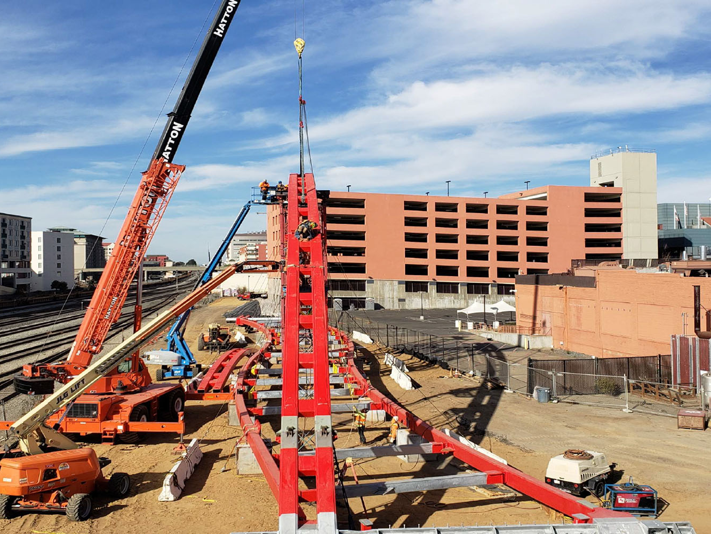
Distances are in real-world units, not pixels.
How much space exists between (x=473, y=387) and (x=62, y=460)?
64.2 ft

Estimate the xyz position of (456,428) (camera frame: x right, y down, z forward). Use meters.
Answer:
(3.78, 6.02, 20.32)

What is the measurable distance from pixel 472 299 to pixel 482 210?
13.5m

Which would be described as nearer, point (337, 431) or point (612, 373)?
point (337, 431)

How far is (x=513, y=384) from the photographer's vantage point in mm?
27452

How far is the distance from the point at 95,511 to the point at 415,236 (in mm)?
67673

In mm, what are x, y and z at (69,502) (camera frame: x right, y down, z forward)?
(-6732, 5520, 12466)

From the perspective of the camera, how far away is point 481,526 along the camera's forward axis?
8512mm

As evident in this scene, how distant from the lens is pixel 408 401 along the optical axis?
24651 millimetres

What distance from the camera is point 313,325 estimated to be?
39.7ft

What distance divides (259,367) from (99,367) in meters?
14.9

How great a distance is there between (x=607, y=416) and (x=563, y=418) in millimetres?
1944

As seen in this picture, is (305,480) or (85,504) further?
(305,480)

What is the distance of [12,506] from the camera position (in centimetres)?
1255

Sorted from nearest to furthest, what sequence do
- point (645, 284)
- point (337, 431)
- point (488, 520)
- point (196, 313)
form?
point (488, 520) < point (337, 431) < point (645, 284) < point (196, 313)

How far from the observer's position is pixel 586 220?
266ft

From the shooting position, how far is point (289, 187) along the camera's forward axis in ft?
57.0

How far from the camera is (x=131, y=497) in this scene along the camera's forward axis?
45.6 feet

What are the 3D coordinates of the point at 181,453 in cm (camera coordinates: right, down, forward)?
(-547, 583, 1674)

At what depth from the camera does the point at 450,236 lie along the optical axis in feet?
263

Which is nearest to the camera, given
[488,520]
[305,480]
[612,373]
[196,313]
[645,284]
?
[488,520]

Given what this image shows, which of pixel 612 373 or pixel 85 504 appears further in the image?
pixel 612 373

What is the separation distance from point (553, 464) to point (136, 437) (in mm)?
13614
